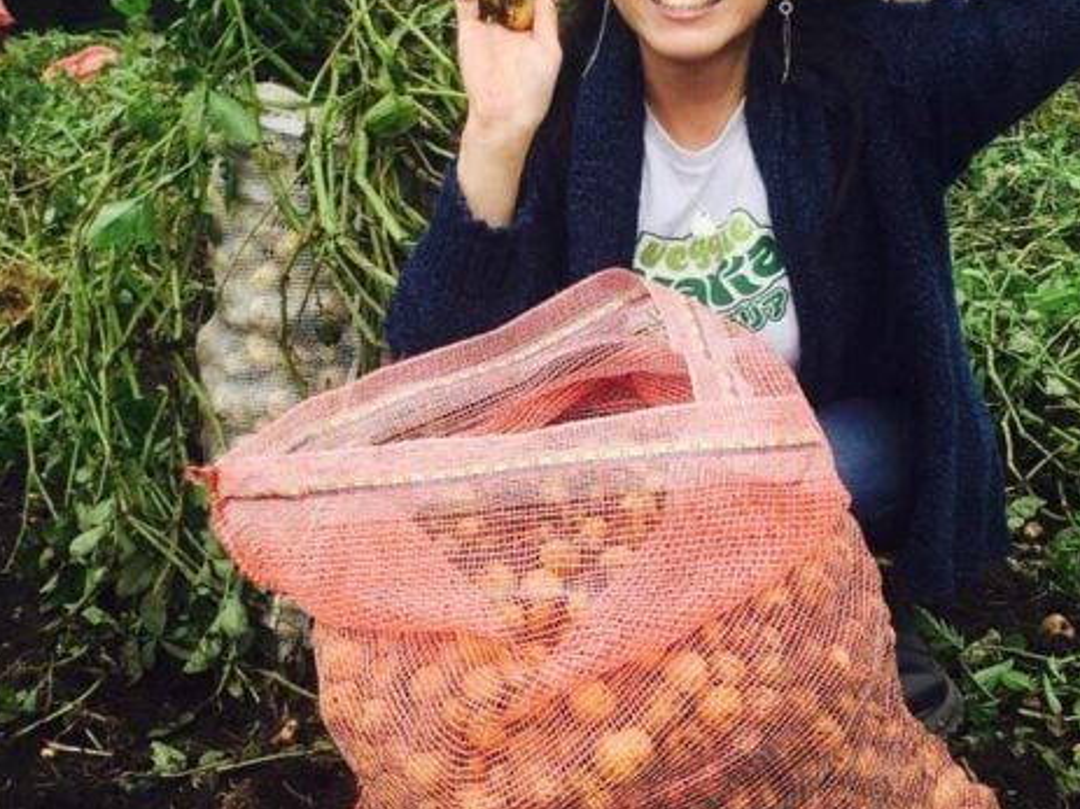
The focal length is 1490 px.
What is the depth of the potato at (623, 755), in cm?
125.6
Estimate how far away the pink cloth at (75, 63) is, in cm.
488.7
